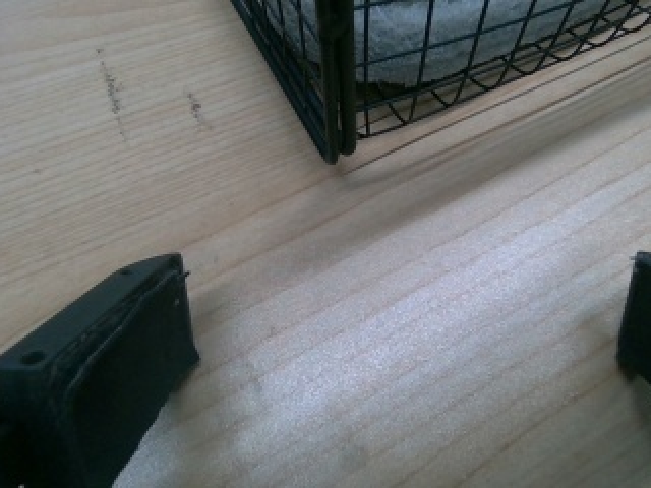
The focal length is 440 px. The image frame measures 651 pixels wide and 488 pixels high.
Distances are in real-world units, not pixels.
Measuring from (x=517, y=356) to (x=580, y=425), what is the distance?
0.058 ft

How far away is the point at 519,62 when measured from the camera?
131 mm

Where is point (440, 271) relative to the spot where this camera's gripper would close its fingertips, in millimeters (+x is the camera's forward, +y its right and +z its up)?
(-9, 9, 1)

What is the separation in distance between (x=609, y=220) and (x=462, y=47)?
0.058m

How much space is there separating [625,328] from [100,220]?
124 mm

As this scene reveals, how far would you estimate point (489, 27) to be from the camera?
11.1 cm

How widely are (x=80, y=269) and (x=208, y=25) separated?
89 mm

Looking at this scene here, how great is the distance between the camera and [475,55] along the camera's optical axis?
115mm

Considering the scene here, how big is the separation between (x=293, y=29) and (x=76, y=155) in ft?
0.228

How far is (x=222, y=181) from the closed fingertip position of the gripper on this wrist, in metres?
0.052

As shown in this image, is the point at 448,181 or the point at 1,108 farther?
the point at 1,108

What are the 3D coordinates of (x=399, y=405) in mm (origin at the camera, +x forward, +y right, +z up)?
(91, 16, -34)

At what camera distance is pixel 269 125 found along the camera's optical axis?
12.8 cm

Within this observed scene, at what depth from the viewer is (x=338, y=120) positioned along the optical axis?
0.099 metres

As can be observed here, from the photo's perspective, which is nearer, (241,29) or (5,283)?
(5,283)

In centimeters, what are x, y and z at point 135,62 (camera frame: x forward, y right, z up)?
(14.3, -5.9, 5.7)

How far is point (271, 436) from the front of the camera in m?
0.091

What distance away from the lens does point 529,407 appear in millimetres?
88

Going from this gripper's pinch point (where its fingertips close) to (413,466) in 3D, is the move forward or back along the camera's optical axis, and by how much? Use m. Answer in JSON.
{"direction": "back", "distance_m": 0.027}

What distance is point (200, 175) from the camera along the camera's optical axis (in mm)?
121

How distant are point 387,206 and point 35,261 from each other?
0.088 meters

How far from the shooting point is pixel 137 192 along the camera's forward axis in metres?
0.120

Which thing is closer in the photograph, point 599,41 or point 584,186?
point 584,186

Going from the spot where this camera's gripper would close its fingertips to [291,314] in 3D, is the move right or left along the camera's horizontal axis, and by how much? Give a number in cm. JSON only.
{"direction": "left", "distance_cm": 2.6}

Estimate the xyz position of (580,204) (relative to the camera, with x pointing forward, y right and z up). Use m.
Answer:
(0.109, 0.066, 0.010)

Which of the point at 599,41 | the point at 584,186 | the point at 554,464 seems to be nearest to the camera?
the point at 554,464

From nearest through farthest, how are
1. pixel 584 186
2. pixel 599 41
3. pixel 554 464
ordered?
pixel 554 464 < pixel 584 186 < pixel 599 41
